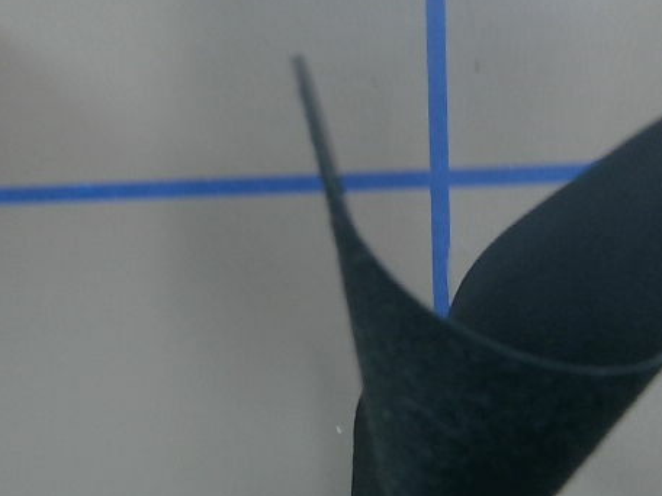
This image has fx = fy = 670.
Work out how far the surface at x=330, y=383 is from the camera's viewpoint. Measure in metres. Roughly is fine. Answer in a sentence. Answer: Along the camera's viewing axis, the surface at x=330, y=383 is 0.38 meters out.
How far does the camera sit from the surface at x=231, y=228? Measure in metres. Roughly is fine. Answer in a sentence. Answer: The depth of the surface at x=231, y=228 is 0.37 meters.
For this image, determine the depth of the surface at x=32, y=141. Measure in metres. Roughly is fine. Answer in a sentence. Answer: Looking through the camera, the surface at x=32, y=141 is about 0.39 meters away.
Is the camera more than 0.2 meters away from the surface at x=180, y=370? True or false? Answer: True.
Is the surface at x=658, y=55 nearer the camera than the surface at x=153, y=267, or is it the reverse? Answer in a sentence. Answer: Between the surface at x=658, y=55 and the surface at x=153, y=267, the lens is nearest to the surface at x=658, y=55.
